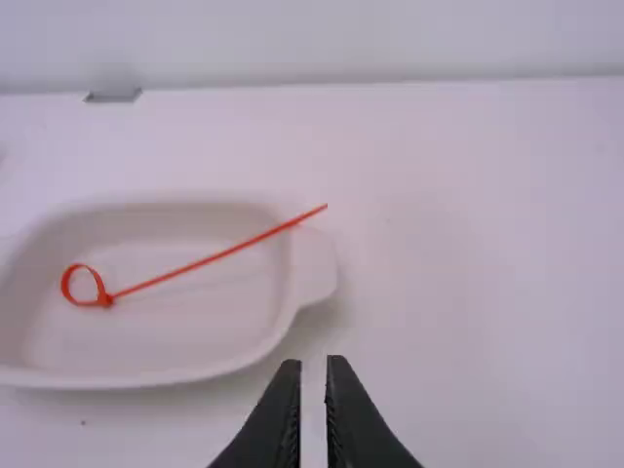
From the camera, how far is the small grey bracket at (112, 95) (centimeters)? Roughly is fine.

49 cm

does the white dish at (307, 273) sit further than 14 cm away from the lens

yes

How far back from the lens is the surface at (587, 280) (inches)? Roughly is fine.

11 in

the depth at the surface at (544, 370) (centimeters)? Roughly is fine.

23 cm

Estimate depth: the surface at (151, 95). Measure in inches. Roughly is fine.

19 in

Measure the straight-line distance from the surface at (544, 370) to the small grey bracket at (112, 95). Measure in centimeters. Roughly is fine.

55 cm

